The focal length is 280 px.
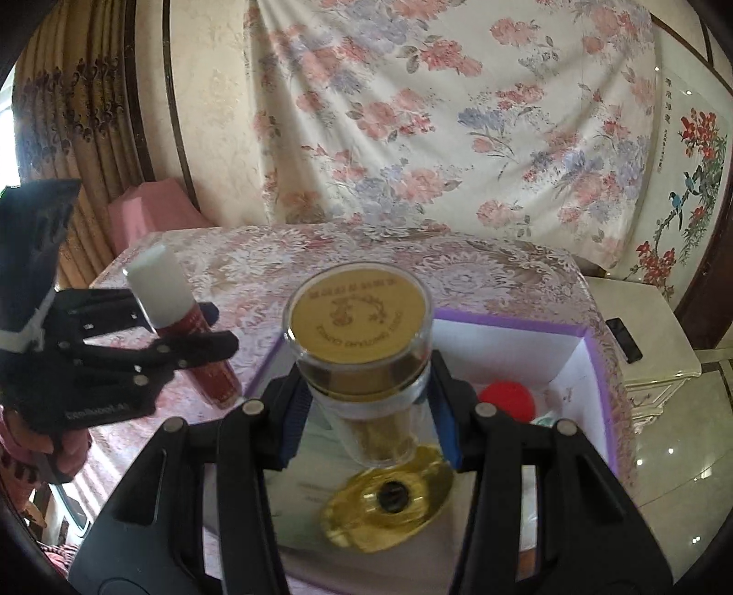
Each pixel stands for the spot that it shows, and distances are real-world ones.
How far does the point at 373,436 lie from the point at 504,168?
76.5 centimetres

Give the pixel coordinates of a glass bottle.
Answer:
[361,398]

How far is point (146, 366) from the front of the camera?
0.093m

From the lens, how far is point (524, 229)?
29.46 inches

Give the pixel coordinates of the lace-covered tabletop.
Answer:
(366, 244)

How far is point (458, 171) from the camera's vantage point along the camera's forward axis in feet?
2.303

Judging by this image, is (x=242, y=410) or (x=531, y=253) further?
(x=531, y=253)

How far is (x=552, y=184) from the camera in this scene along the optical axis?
2.101ft

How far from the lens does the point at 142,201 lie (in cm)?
80.7

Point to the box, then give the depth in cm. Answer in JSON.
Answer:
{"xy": [591, 361], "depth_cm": 19.7}

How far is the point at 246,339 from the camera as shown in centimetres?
39.0

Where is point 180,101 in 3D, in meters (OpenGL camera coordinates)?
(-0.775, 0.749, -0.765)

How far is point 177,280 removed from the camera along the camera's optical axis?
0.389 feet

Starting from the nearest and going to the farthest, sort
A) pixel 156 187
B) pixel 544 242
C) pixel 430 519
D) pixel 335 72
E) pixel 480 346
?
pixel 430 519 → pixel 480 346 → pixel 335 72 → pixel 544 242 → pixel 156 187

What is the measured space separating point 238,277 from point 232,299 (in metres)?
0.065

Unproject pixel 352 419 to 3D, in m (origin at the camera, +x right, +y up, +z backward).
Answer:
(-0.006, -0.044, -0.086)

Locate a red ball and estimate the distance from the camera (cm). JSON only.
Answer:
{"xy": [506, 401], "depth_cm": 24.2}

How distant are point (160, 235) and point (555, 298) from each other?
1096 mm

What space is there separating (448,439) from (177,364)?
12.4cm

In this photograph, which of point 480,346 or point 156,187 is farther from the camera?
point 156,187

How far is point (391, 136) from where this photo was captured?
0.683 meters
